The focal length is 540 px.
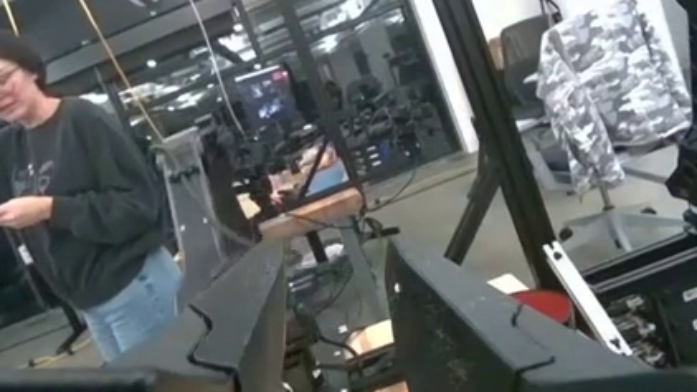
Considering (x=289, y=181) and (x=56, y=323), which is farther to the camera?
(x=56, y=323)

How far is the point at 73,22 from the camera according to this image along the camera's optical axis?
170.92 inches

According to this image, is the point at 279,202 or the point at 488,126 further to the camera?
the point at 279,202

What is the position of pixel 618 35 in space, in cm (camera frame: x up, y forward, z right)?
(67.5, 232.4, 112.6)

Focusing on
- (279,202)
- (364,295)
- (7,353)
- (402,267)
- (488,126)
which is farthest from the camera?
(7,353)

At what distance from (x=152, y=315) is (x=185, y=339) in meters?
1.509

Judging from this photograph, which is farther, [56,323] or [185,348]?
[56,323]

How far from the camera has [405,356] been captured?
0.096m

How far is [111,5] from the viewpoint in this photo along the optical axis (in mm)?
4359

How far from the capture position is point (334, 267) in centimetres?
342.9

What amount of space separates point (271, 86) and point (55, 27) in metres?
2.321

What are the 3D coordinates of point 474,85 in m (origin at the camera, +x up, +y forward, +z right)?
(0.141, 0.691, 0.158)

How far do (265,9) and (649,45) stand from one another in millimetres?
3129

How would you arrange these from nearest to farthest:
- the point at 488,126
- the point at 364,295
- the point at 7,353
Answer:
1. the point at 488,126
2. the point at 364,295
3. the point at 7,353

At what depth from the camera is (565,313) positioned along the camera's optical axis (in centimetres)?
66.4

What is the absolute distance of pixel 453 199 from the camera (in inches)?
179.19

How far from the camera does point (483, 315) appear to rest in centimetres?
7.4

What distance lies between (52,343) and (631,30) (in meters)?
4.791

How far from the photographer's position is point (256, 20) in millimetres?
4551

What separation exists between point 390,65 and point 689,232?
434.1cm

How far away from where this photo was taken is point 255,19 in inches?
178.94

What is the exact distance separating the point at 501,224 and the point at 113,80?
3.373m

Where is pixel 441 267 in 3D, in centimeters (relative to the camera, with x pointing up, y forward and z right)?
(-1.2, 9.3, 1.5)
